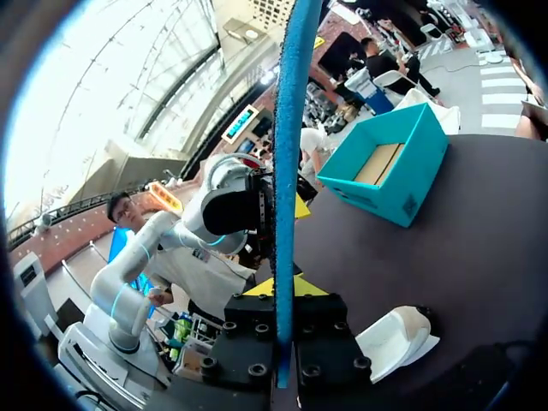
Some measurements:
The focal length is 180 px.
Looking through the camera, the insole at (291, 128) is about 5.3 cm away.
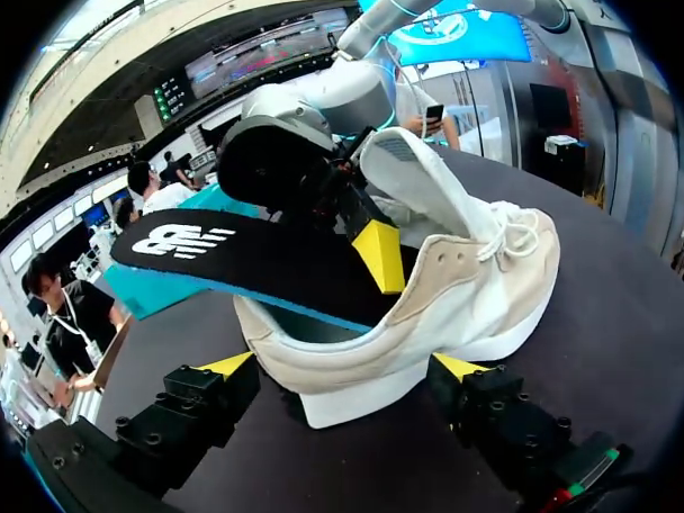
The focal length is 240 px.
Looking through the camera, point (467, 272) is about 11.1 cm away.
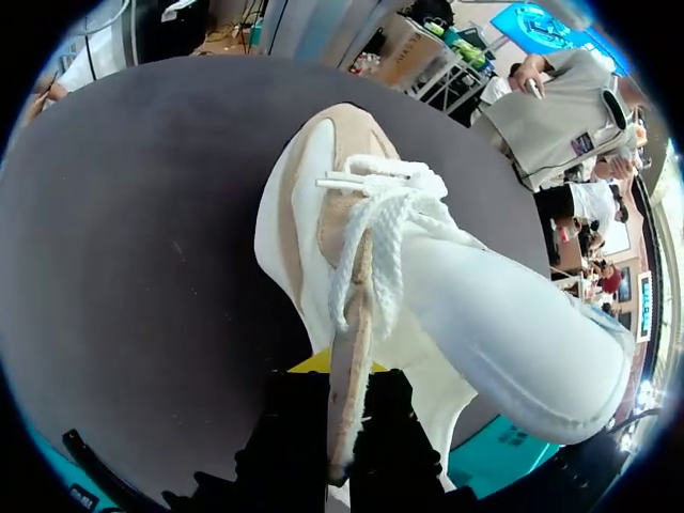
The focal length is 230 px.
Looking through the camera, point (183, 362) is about 14.3 cm away.
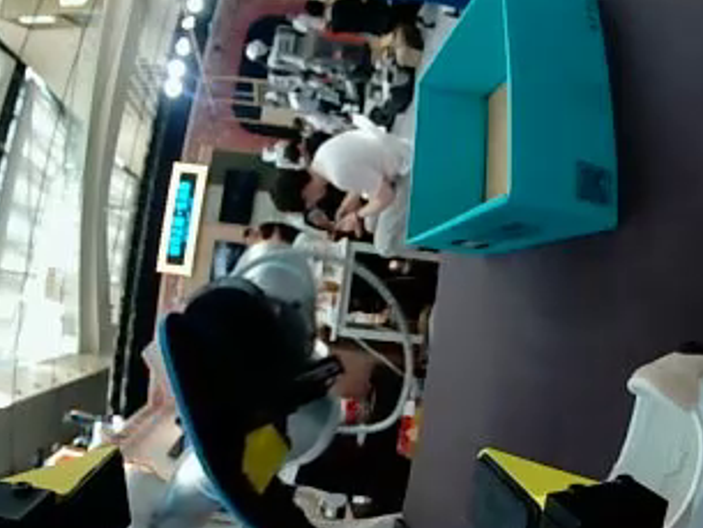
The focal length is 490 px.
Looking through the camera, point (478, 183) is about 81.9 cm away.
